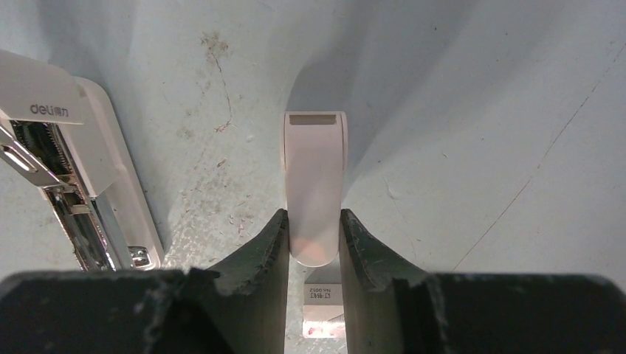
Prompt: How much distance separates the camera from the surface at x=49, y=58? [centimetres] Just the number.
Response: 12.7

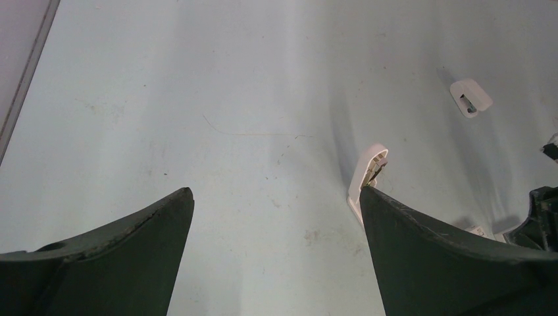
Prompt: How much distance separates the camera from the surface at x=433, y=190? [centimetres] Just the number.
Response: 43.2

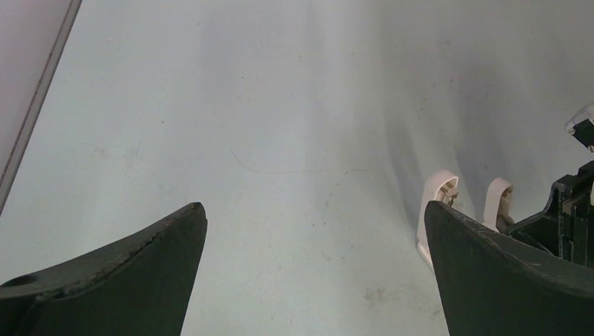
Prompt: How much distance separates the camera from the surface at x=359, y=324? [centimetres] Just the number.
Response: 37.5

